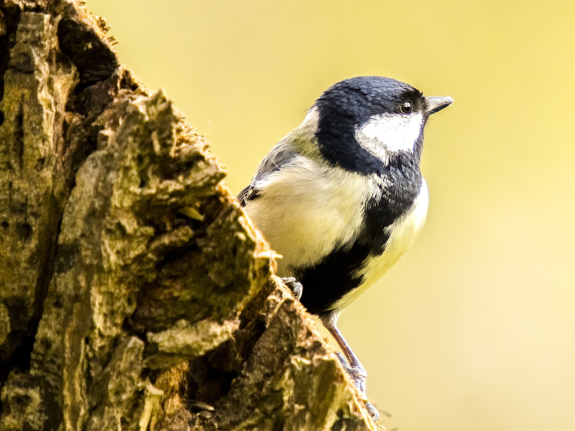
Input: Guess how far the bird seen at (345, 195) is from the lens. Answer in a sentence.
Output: It's 19.7 cm away.
